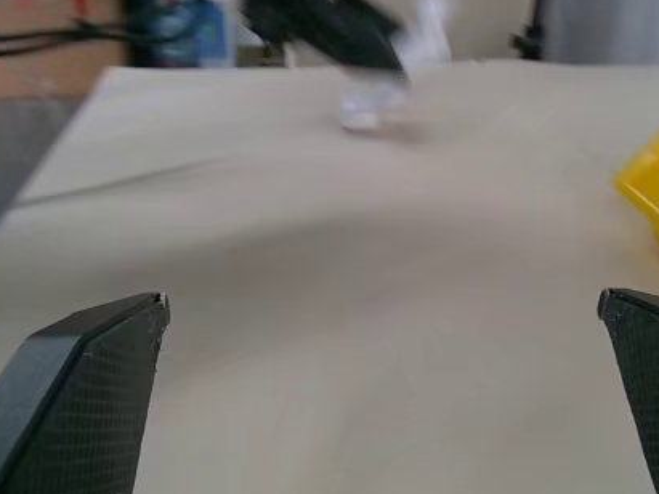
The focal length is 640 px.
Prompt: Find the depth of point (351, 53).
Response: It's 0.368 m away.

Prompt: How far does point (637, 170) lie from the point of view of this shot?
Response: 0.354 m from the camera.

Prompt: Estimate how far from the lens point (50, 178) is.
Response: Around 0.447 m.

